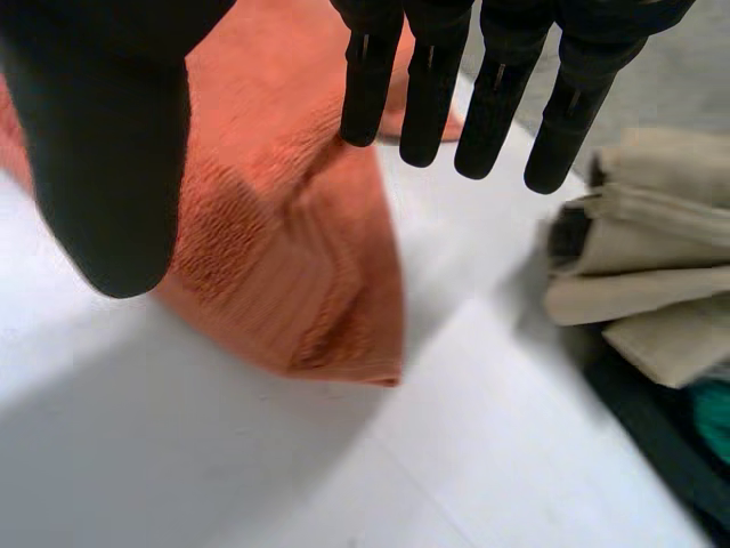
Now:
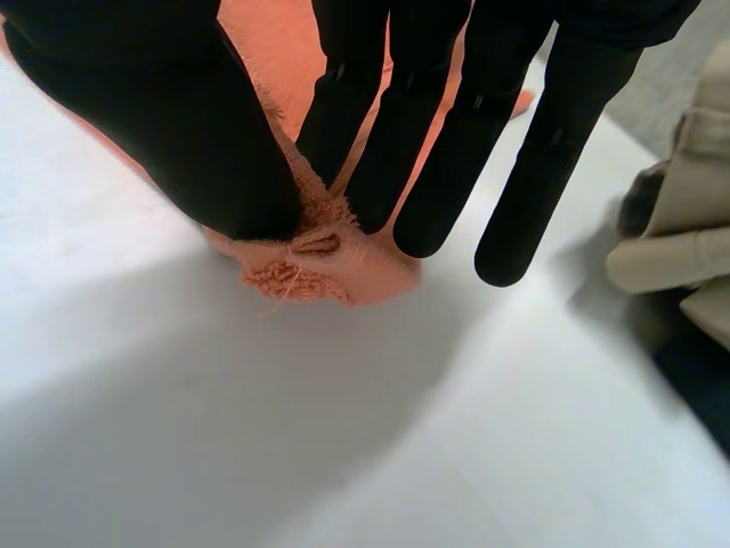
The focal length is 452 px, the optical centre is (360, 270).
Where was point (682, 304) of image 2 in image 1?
[604, 332]
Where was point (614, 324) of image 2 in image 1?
[550, 344]
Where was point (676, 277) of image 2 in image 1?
[602, 315]
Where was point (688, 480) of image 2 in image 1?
[615, 479]
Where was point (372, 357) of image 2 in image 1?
[361, 417]
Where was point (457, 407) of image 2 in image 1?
[436, 449]
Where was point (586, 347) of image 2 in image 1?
[531, 372]
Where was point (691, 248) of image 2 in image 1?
[613, 292]
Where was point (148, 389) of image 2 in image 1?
[176, 486]
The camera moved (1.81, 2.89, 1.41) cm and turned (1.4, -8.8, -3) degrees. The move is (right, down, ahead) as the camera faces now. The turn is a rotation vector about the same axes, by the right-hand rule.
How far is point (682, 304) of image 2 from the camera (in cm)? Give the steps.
In image 1: (604, 332)
Lens distortion: small
Without the rotation = (604, 332) rotated by (-1.4, 8.8, 3) degrees = (699, 366)
Parallax in y = 366 - 304 = 62 px
Pixels from centre = 366 - 270 = 96 px
Depth = (focal length × move down - pixels from centre × move ahead) / parallax = (452 × 2.89 - 96 × 1.41) / 62 = (1306.28 - 135.36) / 62 = 1170.92 / 62 = 18.9 cm
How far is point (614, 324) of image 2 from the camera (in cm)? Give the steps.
In image 1: (550, 344)
Lens distortion: small
Without the rotation = (550, 344) rotated by (-1.4, 8.8, 3) degrees = (634, 375)
Parallax in y = 375 - 324 = 51 px
Pixels from centre = 375 - 270 = 105 px
Depth = (focal length × move down - pixels from centre × move ahead) / parallax = (452 × 2.89 - 105 × 1.41) / 51 = (1306.28 - 148.05) / 51 = 1158.23 / 51 = 22.7 cm
